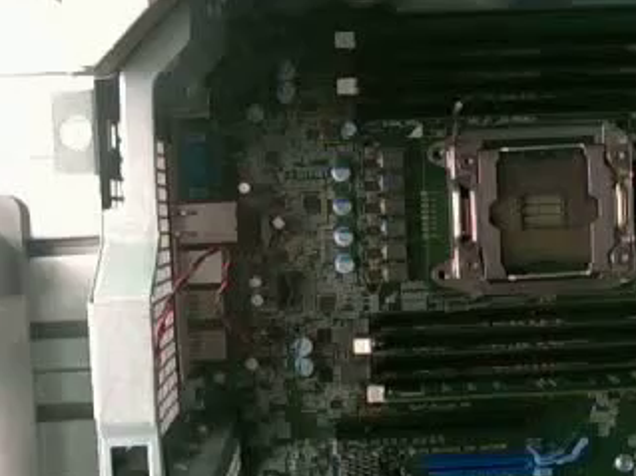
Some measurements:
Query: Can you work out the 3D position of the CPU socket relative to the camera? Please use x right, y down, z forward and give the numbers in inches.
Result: (3.5, -0.8, 14.1)
